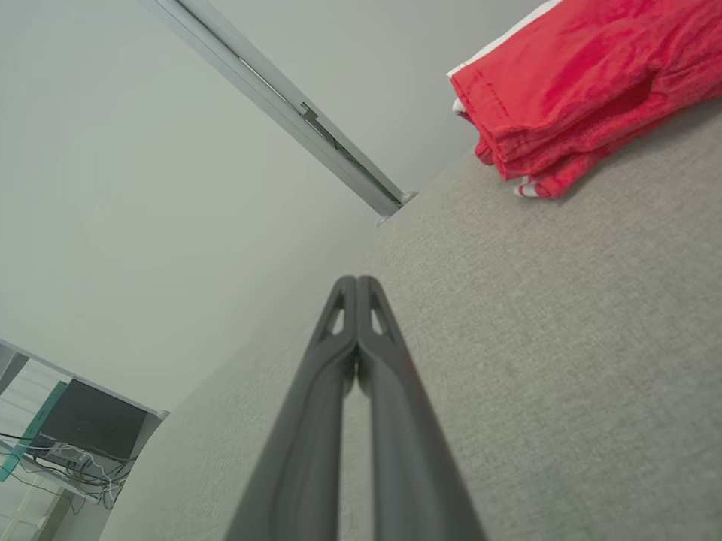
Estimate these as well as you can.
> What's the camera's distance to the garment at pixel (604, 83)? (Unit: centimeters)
Depth: 19.6 centimeters.
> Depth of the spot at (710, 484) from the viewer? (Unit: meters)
0.118 meters, roughly.
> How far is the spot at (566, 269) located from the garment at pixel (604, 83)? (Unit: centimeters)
That's roughly 10.4 centimeters.
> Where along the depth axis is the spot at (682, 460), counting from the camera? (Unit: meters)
Around 0.127 meters.
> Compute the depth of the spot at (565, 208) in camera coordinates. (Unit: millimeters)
Approximately 231 millimeters.
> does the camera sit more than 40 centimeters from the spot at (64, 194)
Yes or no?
yes
